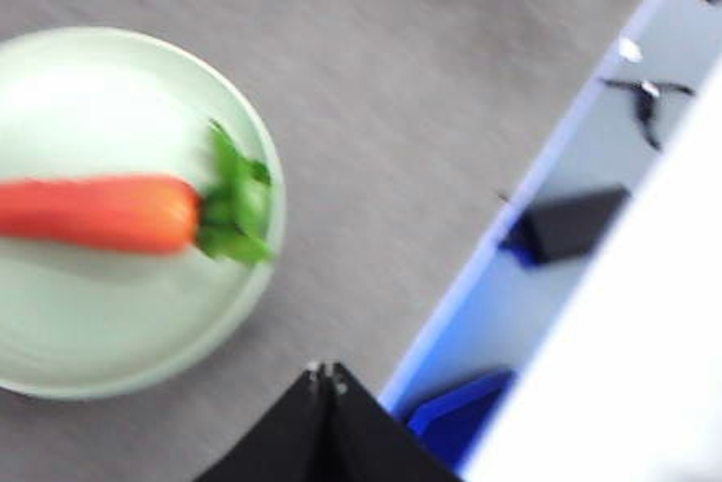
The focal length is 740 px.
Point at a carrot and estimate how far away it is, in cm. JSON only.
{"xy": [137, 213], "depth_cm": 37.6}
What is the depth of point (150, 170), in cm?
41.8
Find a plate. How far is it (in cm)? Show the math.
Pixel: (48, 319)
Endpoints: (78, 28), (78, 397)
Span in pixels = 397 − 28 = 369 px
True span ≈ 20.3 cm
Distance from the camera = focal length × true span ÷ span in pixels = 740 × 20.3 ÷ 369 = 40.7 cm
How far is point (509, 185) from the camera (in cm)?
43.1
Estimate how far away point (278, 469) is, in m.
0.092
